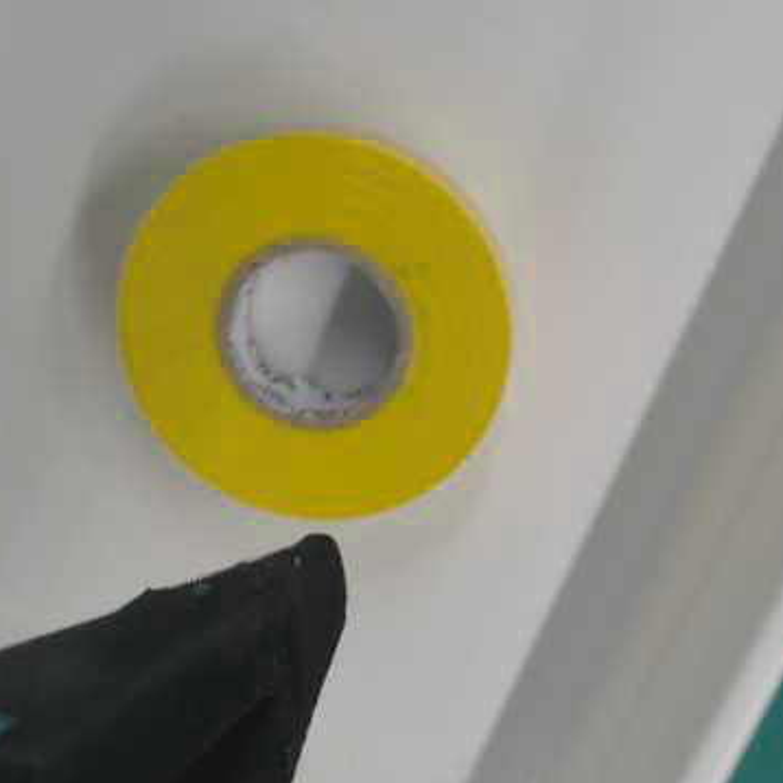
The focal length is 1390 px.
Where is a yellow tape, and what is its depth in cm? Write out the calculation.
Location: (466, 331)
Edge pixels: (117, 325), (510, 325)
Apparent size = 510 − 117 = 393 px
Actual size ≈ 7.2 cm
Distance from the camera = focal length × actual size / apparent size = 1390 × 7.2 / 393 = 25.5 cm
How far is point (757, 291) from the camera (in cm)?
28.0
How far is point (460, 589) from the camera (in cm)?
29.8
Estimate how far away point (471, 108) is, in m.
0.266
